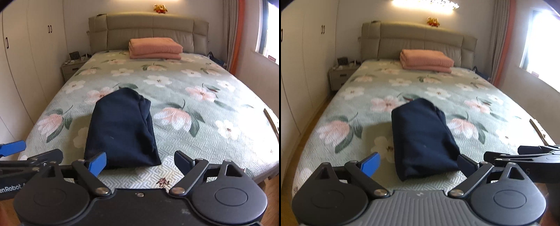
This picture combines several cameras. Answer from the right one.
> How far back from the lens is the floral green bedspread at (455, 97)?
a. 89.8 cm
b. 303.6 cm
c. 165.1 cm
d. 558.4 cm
a
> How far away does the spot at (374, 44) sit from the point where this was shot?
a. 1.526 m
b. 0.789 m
a
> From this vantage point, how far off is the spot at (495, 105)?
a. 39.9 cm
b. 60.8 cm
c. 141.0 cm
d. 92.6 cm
d
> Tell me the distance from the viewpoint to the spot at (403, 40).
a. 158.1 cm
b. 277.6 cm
a
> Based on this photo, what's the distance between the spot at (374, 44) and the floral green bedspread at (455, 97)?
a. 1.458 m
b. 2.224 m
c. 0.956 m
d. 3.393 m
a
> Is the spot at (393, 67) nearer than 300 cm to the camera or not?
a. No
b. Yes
b
